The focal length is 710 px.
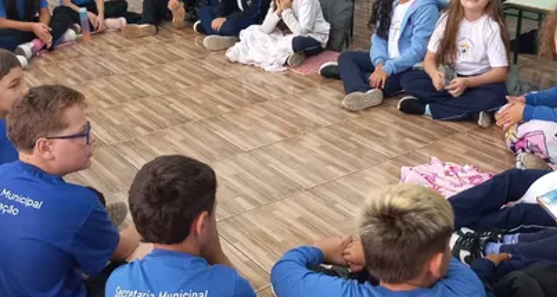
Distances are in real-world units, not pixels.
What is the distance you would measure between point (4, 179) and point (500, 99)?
234 centimetres

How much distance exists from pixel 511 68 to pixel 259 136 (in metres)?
1.40

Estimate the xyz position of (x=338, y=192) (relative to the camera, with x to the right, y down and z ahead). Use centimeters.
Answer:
(24, 17, 277)

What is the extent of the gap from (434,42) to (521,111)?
2.33 ft

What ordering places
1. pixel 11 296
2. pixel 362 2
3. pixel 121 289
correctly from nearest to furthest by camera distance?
pixel 121 289 → pixel 11 296 → pixel 362 2

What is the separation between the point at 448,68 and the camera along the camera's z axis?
11.4ft

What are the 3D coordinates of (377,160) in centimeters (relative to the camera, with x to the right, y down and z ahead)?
(42, 5, 303)

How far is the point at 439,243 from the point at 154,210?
59 cm

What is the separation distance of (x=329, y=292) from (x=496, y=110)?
2127 millimetres

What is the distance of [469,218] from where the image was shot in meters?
2.36

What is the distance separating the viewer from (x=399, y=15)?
144 inches

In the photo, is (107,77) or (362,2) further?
(362,2)

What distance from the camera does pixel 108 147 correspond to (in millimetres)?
3223

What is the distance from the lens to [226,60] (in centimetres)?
442

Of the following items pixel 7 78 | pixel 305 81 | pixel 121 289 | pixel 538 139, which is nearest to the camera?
pixel 121 289

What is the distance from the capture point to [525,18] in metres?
4.99

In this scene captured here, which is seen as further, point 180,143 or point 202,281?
point 180,143

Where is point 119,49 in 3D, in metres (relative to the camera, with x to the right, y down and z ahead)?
(-1.05, -0.66, 4.70)

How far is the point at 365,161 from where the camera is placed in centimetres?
303

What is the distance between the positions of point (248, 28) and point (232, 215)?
6.79 ft

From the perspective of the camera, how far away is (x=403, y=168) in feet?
9.49

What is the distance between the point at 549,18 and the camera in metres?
2.86

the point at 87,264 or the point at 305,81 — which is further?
the point at 305,81
